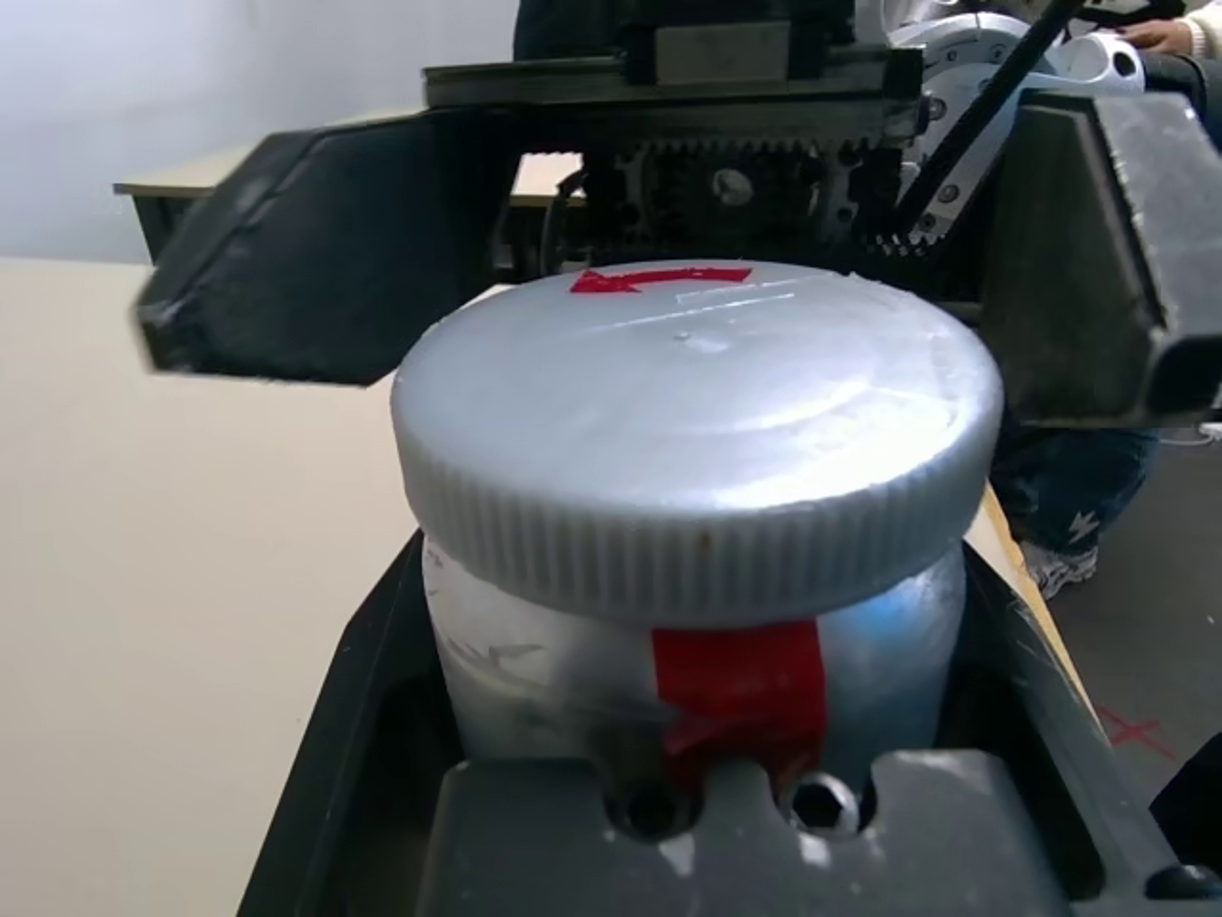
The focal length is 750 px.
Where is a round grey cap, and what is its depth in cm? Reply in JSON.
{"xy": [663, 444], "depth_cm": 6.5}
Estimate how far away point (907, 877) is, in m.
0.055
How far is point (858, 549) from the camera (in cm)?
6.1
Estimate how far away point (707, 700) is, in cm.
6.8
